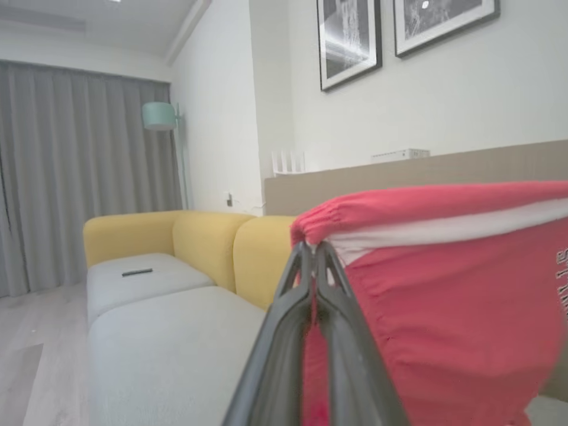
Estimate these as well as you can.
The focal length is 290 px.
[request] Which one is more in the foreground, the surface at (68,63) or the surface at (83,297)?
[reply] The surface at (83,297)
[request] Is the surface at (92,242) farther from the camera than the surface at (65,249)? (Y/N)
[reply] N
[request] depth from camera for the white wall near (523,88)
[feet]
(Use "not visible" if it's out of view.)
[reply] 2.8 ft
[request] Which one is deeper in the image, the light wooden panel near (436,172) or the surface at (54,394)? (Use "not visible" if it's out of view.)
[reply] The surface at (54,394)
